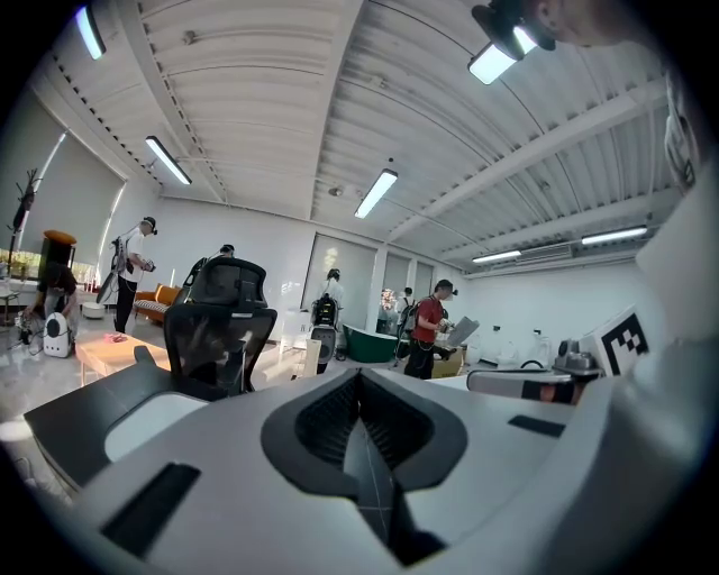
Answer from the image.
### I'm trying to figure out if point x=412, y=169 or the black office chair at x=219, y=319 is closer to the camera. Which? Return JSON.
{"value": "black office chair at x=219, y=319"}

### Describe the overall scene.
This is a fisheye view of a bright room with white walls and long ceiling lights, where several people wearing headgear are standing or working. Furniture is spread around the room, including a mesh-backed office chair, a wooden table and an orange seat. Part of a grey and black device fills the foreground.

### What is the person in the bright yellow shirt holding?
The shirt is red, not yellow, and the person wearing it is holding something flat and grey.

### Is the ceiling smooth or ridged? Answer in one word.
Ridged

